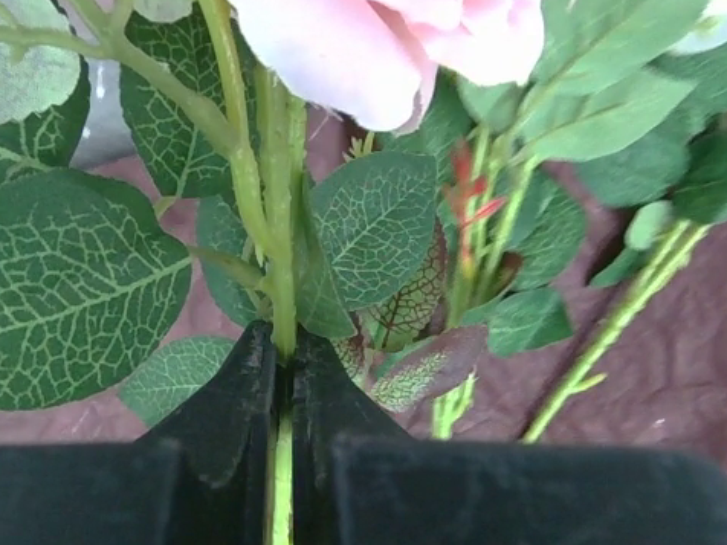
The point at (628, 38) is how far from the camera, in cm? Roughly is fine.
18
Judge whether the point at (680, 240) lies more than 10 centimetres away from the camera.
Yes.
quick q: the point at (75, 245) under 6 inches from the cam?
Yes.
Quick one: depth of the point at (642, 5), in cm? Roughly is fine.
17
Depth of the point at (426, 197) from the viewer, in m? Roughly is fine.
0.14
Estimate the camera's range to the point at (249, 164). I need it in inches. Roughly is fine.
4
